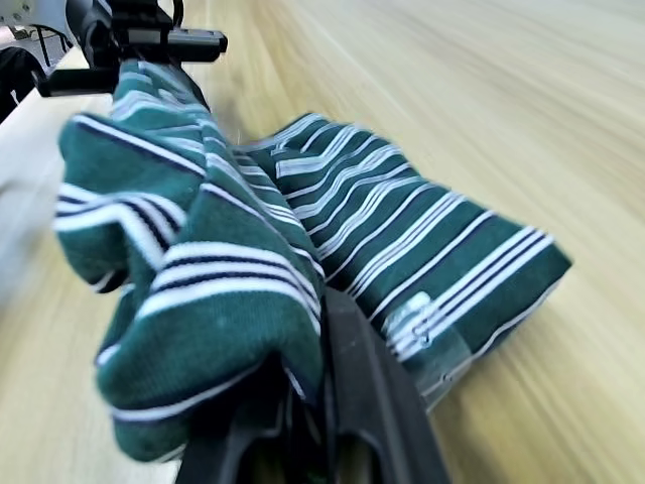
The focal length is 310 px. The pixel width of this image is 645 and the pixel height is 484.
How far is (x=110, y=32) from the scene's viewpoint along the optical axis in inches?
7.72

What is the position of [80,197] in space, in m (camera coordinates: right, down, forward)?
(-0.056, -0.014, 0.072)

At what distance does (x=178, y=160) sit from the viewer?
7.9 centimetres

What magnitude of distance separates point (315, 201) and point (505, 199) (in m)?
0.112

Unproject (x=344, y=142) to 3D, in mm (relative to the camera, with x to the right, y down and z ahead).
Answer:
(16, -73, 193)

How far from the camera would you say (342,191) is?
15.5cm

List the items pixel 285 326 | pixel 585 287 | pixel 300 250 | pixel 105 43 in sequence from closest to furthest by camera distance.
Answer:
1. pixel 285 326
2. pixel 300 250
3. pixel 585 287
4. pixel 105 43

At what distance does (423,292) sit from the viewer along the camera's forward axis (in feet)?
0.324

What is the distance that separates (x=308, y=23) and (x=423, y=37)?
0.179 meters

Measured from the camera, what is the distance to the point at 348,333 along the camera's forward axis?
70 millimetres

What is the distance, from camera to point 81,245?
0.220ft

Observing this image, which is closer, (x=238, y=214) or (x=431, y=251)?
(x=238, y=214)

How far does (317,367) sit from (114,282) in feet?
0.179

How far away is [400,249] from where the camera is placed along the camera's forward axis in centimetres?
11.3

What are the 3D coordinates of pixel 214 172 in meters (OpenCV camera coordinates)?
(-0.026, -0.021, 0.076)

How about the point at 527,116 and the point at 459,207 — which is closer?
the point at 459,207

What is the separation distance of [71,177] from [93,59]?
7.87 inches

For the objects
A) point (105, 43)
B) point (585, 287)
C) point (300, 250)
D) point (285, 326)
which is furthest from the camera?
point (105, 43)

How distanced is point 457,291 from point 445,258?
1.3cm

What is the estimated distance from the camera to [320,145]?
0.649 ft

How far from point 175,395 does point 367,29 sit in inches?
18.36

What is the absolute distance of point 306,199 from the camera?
0.160m
